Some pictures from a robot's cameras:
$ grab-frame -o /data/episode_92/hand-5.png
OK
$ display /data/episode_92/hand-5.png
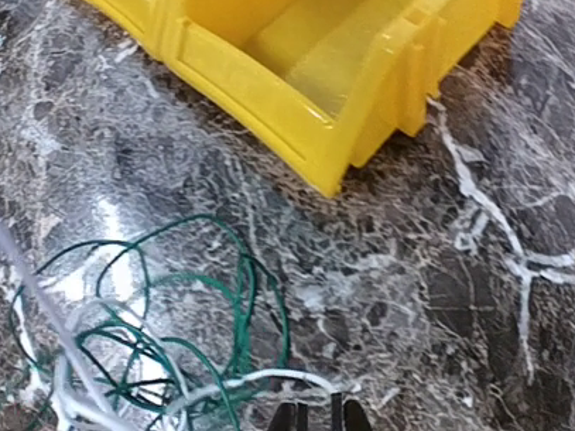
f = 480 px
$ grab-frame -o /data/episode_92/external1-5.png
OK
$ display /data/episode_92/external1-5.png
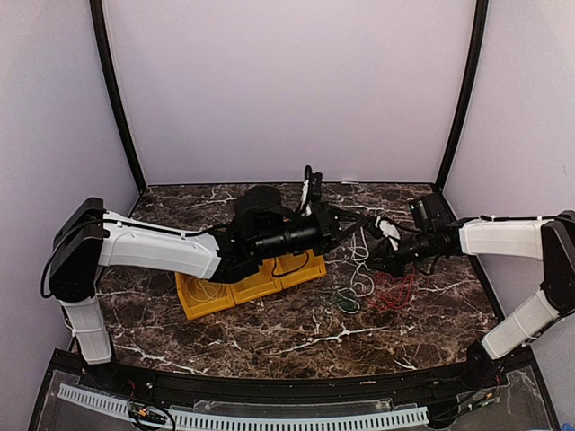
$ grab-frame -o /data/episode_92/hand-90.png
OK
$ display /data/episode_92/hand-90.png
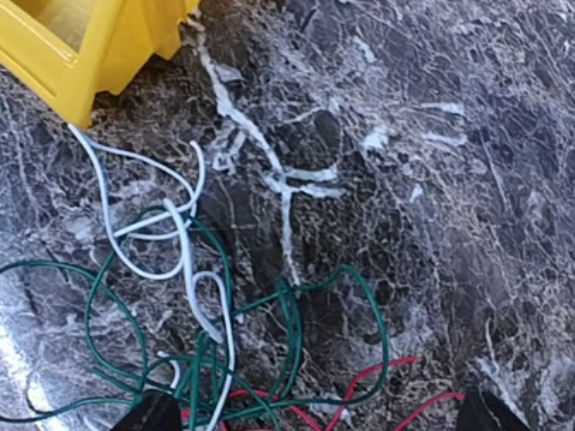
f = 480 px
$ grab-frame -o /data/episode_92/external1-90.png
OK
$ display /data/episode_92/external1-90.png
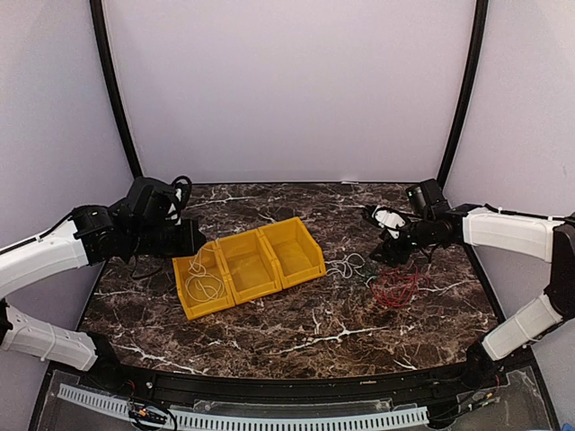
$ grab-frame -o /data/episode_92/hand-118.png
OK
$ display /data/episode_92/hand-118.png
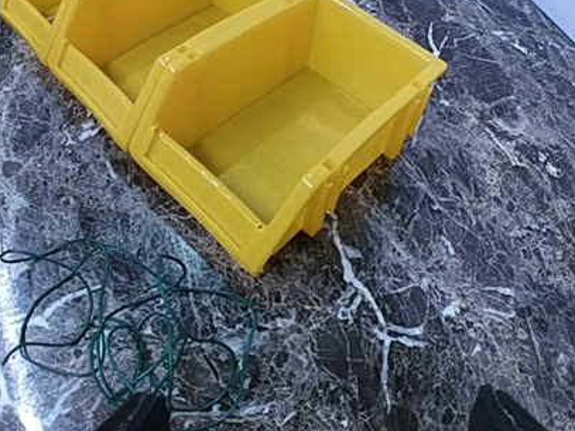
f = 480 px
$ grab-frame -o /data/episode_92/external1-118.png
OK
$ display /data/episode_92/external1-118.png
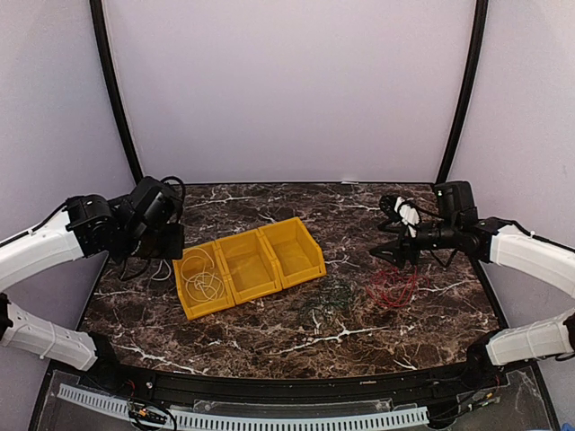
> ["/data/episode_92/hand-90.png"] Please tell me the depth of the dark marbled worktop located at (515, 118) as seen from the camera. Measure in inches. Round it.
Roughly 9 inches.
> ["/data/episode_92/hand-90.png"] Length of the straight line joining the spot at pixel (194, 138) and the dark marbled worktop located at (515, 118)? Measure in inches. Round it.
Somewhere around 6 inches.
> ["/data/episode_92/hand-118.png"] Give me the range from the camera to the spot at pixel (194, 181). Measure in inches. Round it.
The depth is 11 inches.
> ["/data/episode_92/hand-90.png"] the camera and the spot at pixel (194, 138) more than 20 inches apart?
no
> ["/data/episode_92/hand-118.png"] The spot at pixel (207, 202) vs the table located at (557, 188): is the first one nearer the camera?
yes
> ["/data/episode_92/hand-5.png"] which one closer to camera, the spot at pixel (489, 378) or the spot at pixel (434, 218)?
It's the spot at pixel (489, 378).
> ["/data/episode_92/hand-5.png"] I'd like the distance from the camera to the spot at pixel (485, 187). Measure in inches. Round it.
About 8 inches.
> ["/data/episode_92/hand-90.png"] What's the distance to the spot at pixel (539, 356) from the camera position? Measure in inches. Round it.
8 inches.
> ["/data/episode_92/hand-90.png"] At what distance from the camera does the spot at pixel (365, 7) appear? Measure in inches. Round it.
9 inches from the camera.
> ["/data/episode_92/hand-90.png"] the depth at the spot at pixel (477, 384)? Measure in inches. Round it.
8 inches from the camera.
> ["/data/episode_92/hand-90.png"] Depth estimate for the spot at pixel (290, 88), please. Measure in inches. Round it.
Roughly 9 inches from the viewpoint.
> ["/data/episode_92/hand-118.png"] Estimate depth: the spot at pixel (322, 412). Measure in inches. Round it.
10 inches or so.
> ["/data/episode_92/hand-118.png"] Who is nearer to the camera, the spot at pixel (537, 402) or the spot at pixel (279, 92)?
That's the spot at pixel (537, 402).
